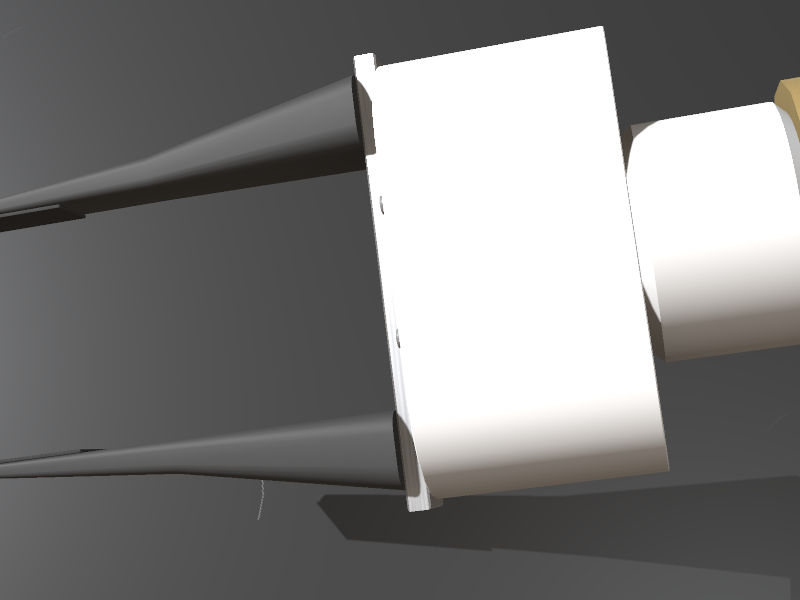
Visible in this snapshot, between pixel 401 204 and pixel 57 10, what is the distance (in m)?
0.281

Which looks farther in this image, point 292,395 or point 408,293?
point 292,395

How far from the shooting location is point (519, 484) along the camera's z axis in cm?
31.8

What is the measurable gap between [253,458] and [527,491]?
179mm

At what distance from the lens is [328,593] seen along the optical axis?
1.511 feet

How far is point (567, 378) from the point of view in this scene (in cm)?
30.2

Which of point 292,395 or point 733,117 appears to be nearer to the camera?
point 733,117

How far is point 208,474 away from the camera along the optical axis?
332 millimetres

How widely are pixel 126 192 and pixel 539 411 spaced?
0.128m

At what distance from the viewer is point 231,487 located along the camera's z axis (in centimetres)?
47.1

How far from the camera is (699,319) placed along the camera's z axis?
0.991ft

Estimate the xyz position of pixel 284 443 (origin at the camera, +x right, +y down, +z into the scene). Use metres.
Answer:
(-0.029, 0.036, 0.326)

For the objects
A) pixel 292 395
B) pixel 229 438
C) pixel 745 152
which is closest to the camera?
pixel 745 152

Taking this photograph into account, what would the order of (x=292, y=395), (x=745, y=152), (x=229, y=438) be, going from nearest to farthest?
(x=745, y=152) → (x=229, y=438) → (x=292, y=395)

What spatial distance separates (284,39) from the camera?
0.542 m

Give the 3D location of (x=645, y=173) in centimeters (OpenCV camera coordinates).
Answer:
(5.8, -3.0, 30.1)

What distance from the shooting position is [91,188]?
0.348 metres

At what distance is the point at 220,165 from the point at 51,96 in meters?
0.210

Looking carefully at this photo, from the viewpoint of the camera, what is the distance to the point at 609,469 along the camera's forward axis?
0.312m

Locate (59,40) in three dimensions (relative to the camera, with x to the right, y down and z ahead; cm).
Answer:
(-14.1, -10.8, 53.1)

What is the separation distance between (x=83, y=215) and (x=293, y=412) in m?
0.145

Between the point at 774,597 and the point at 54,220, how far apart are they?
0.295 metres

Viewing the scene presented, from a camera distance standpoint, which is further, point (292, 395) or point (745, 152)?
point (292, 395)
